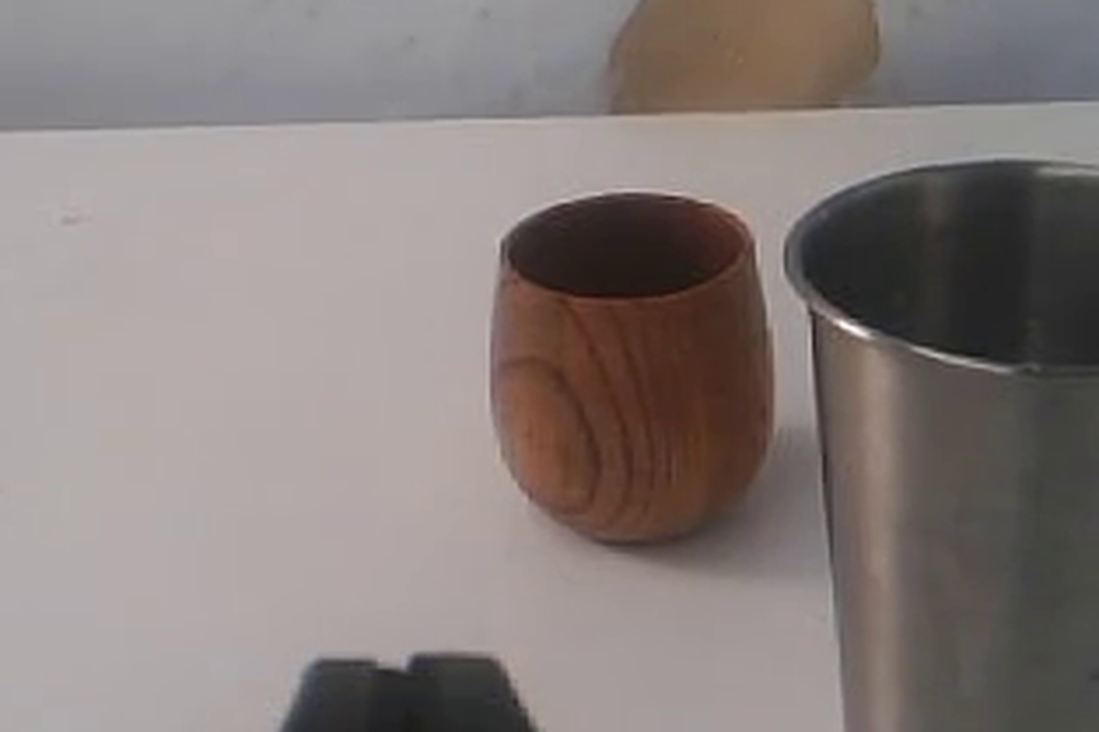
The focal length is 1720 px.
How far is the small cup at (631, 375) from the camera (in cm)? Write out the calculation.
Physical span ≈ 8.7 cm
Opposite edges: (631, 194), (631, 541)
Span in pixels = 541 - 194 = 347 px
Depth = focal length · physical span / span in pixels = 1720 · 8.7 / 347 = 43.1 cm
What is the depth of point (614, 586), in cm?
43.2
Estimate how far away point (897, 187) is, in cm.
34.4
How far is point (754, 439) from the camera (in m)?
0.426
